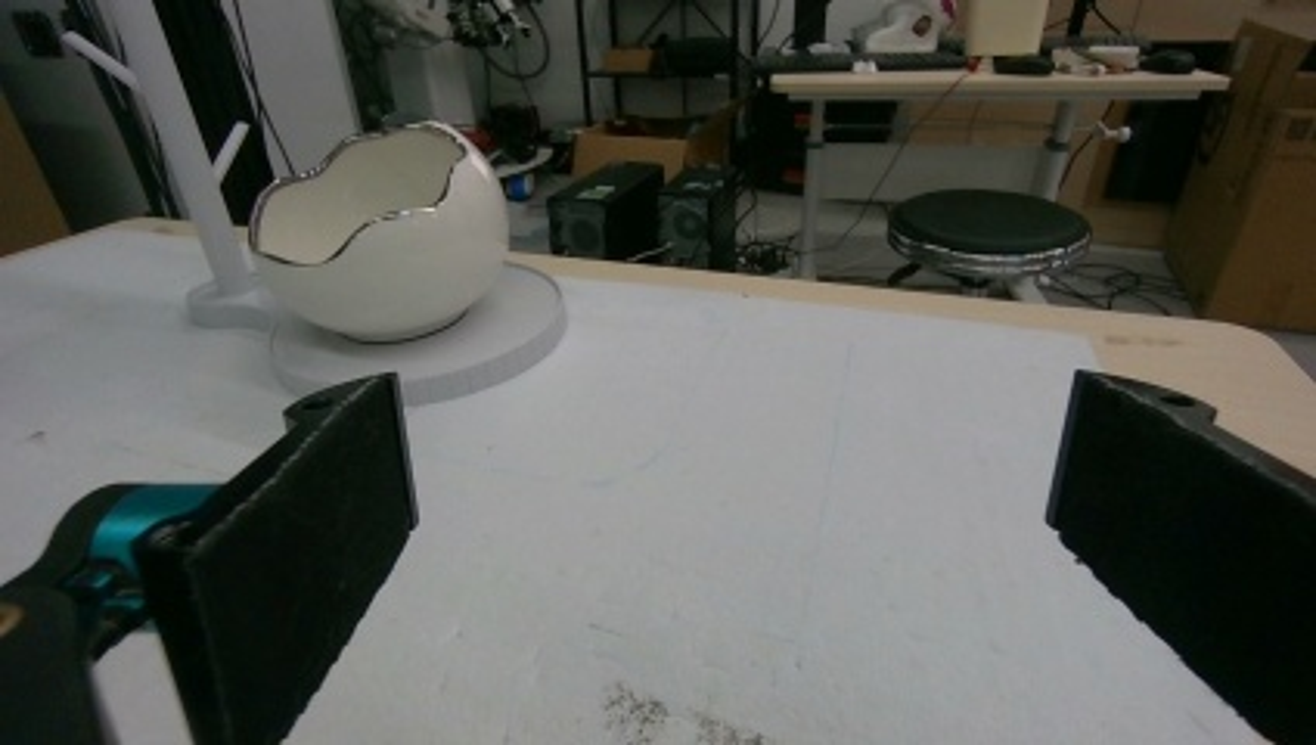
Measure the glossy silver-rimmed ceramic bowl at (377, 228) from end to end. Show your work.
True span ≈ 12.6 cm
Edges: (279, 303), (495, 173)
Span in the image = sqrt((495 - 279)^2 + (303 - 173)^2) = 252 px
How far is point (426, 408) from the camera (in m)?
0.333
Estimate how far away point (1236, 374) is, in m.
0.366
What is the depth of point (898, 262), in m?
2.158
